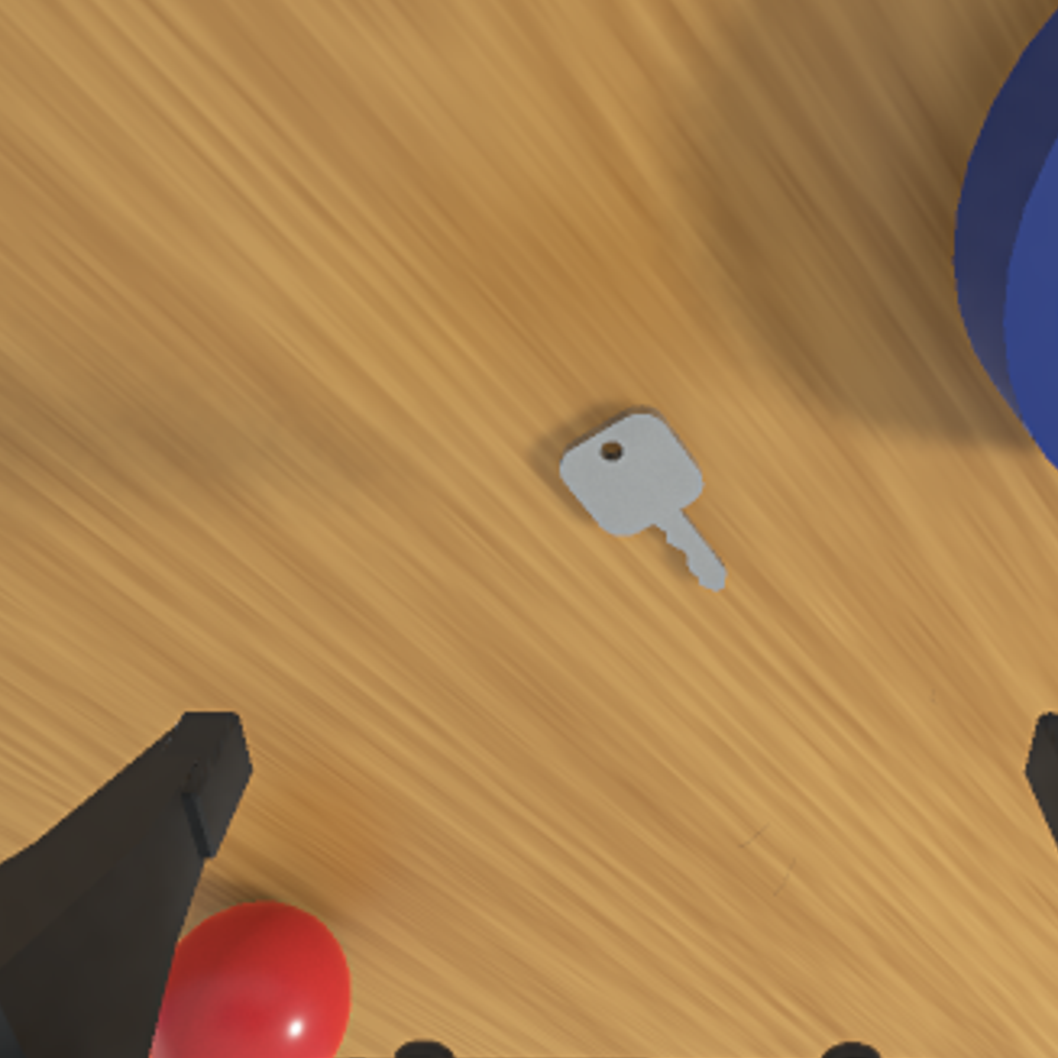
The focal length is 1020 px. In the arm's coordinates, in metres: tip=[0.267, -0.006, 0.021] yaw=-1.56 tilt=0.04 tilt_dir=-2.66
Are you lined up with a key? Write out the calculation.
Key: at (642, 483)
Where the gripper would land: (631, 524)
Gap right in the image ≈ 0.002 m
Gap up in the image ≈ 0.008 m
Image right, in the arm's axes = (cos(yaw), sin(yaw)) = (cos(-1.56), sin(-1.56)) = (0.011, -1.000)
Image up, in the arm's axes = (-sin(yaw), cos(yaw)) = (1.000, 0.011)
Move = gap right * image right + gap up * image up = 0.002 * (0.011, -1.000) + 0.008 * (1.000, 0.011) = (0.008, -0.002) m
Goal = tip + move = (0.267, -0.006) + (0.008, -0.002) = (0.275, -0.008) m
Length of the move = sqrt(0.008^2 + (-0.002)^2) = 0.008 m
Lined up (within 0.02 m)? 0.008 < 0.02, so yes
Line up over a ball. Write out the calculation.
Ball: at (253, 991)
Where the gripper would land: (631, 524)
Gap right in the image ≈ -0.077 m
Gap up in the image ≈ -0.096 m
Image right, in the arm's axes = (cos(yaw), sin(yaw)) = (cos(-1.56), sin(-1.56)) = (0.011, -1.000)
Image up, in the arm's axes = (-sin(yaw), cos(yaw)) = (1.000, 0.011)
Move = gap right * image right + gap up * image up = -0.077 * (0.011, -1.000) + (-0.096) * (1.000, 0.011) = (-0.097, 0.076) m
Goal = tip + move = (0.267, -0.006) + (-0.097, 0.076) = (0.170, 0.070) m
Length of the move = sqrt((-0.097)^2 + 0.076^2) = 0.123 m
Lined up before the move (within 0.02 m)? 0.123 >= 0.02, so no
